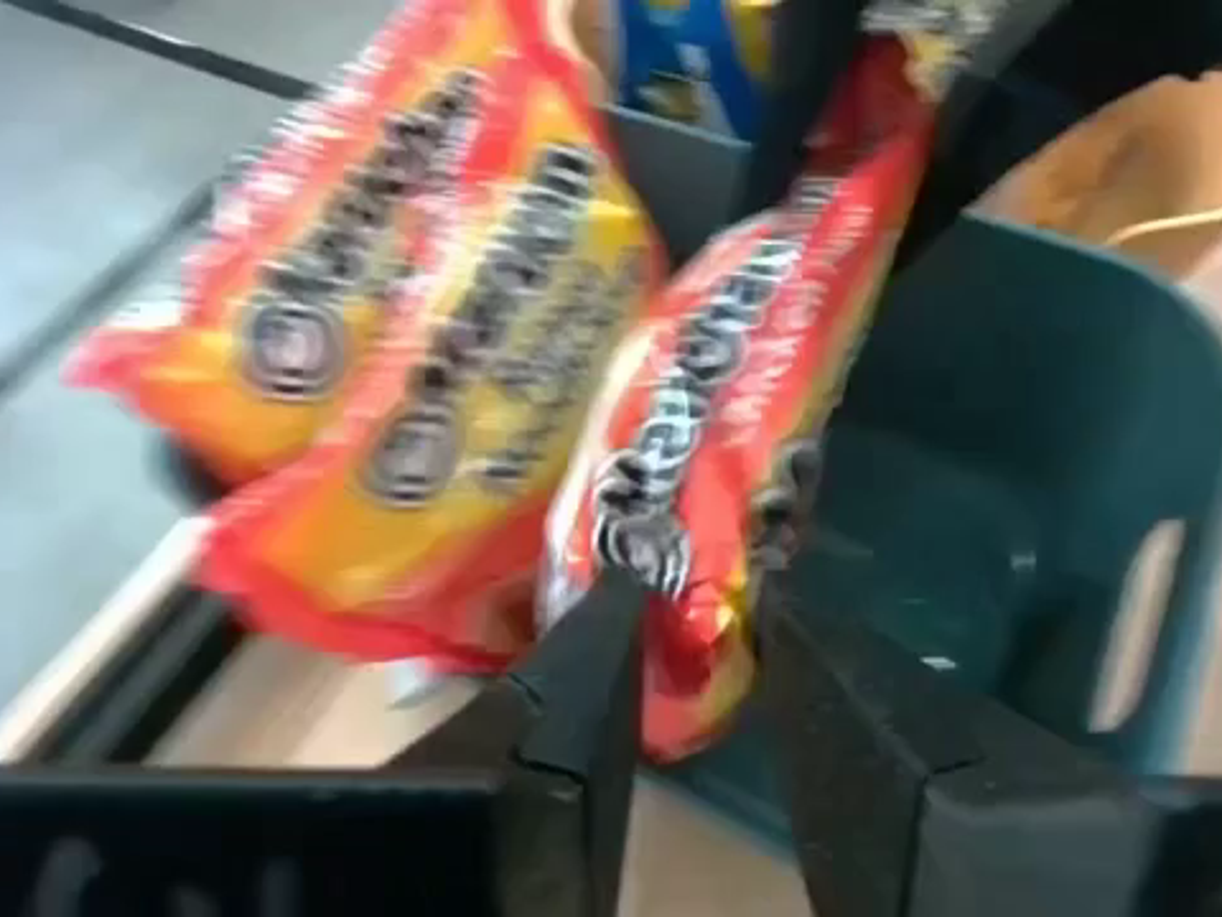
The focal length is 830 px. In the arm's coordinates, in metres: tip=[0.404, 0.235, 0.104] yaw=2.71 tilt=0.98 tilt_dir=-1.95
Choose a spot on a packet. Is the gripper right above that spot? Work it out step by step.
Packet: at (683, 505)
Spot straight below the gripper: (711, 610)
Error right in the picture ≈ -0.003 m
Error up in the picture ≈ 0.011 m
Picture right, in the arm's axes = (cos(yaw), sin(yaw)) = (cos(2.71), sin(2.71)) = (-0.908, 0.418)
Picture up, in the arm's axes = (-sin(yaw), cos(yaw)) = (-0.418, -0.908)
Move = error right · picture right + error up · picture up = -0.003 · (-0.908, 0.418) + 0.011 · (-0.418, -0.908) = (-0.002, -0.011) m
Target = tip + move = (0.404, 0.235) + (-0.002, -0.011) = (0.402, 0.224) m
Length of the move = √((-0.002)² + (-0.011)²) = 0.011 m
Lined up (within 0.02 m)? 0.011 < 0.02, so yes
